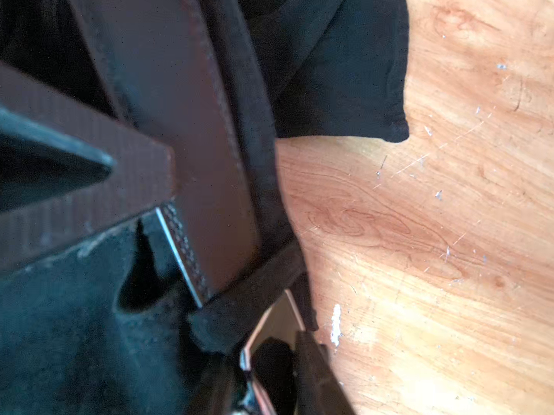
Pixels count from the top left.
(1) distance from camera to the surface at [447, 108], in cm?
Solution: 21.7 centimetres.
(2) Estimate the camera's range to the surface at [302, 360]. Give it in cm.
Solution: 8.2 centimetres.
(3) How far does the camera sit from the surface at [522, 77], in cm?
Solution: 22.5 centimetres.
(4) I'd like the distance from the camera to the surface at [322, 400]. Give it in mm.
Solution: 66 millimetres.
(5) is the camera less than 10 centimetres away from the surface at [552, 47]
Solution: No.
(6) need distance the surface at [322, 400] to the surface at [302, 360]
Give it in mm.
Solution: 17 millimetres.
